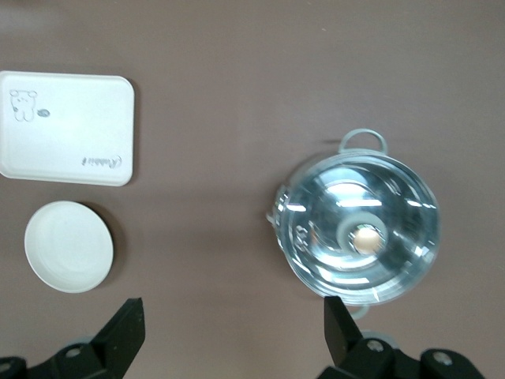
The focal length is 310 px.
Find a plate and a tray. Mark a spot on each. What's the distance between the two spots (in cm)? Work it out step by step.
Plate: at (69, 246), depth: about 66.2 cm
Tray: at (67, 128), depth: about 63.3 cm
Offset across the image: about 25.3 cm
Depth offset = 66.2 - 63.3 = 2.9 cm
Straight-line distance = sqrt(offset across the image^2 + depth offset^2) = sqrt(25.3^2 + 2.9^2) = 25.5 cm
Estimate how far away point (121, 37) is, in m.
0.606
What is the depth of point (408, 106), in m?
0.569
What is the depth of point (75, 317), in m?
0.683
